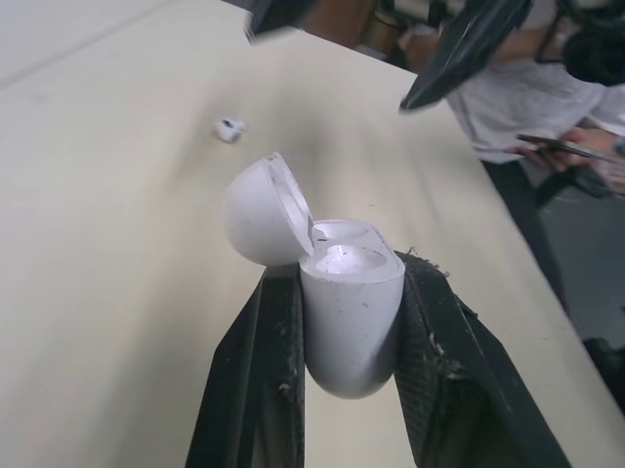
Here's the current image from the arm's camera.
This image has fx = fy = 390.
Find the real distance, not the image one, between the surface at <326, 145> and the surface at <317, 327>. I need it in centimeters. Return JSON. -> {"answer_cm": 28.3}
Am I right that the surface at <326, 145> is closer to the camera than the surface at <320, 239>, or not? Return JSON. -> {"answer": false}
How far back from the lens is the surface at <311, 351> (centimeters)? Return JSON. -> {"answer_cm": 7.6}
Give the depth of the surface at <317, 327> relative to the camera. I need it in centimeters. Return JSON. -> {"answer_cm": 7.2}
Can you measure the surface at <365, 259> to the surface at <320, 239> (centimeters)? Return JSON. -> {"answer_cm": 1.2}
